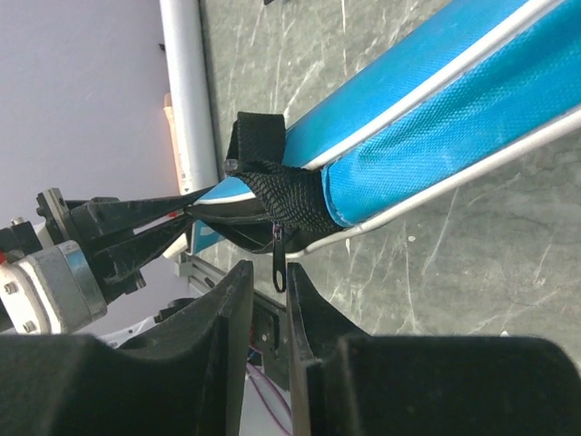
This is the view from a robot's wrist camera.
Which sits closer to the camera, the surface at x=119, y=66 or the surface at x=22, y=375, in this frame? Answer in JSON. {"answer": "surface at x=22, y=375"}
From where the camera sits, does the surface at x=175, y=176 lie nearer than the surface at x=211, y=341? Answer in JSON. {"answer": false}
Give me the range from the camera to the surface at x=241, y=276. Use centimetres. No need to be exact. Answer in JSON. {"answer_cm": 12}
If I'm looking through this camera, how far away is the surface at x=258, y=419? Use centimetres. No need to be exact. Answer in JSON. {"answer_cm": 69}
What is the depth value of the surface at x=74, y=22? Use centimetres. No need to be exact. Answer in JSON. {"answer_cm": 73}
